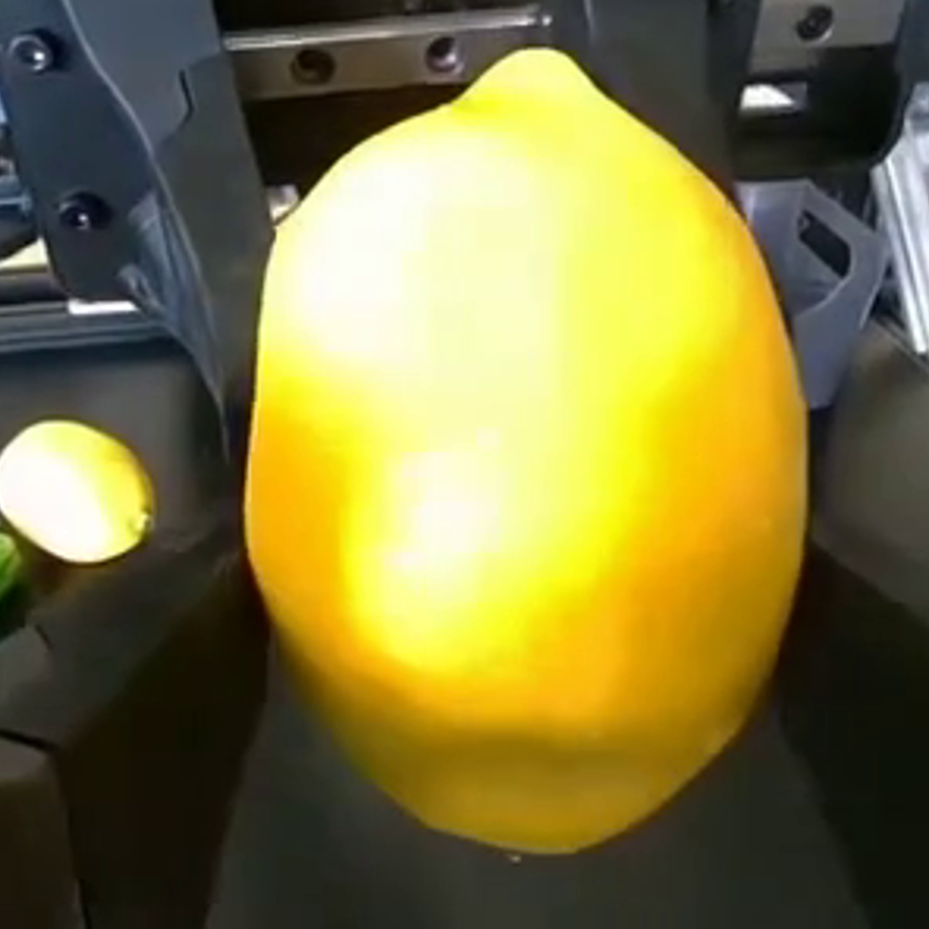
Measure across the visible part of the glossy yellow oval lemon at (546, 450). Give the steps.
Actual size ≈ 4.9 cm
Opposite edges: (252, 450), (805, 450)
Size in the image = 805 − 252 = 553 px
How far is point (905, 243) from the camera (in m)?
0.541
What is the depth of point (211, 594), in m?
0.081
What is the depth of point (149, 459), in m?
0.459
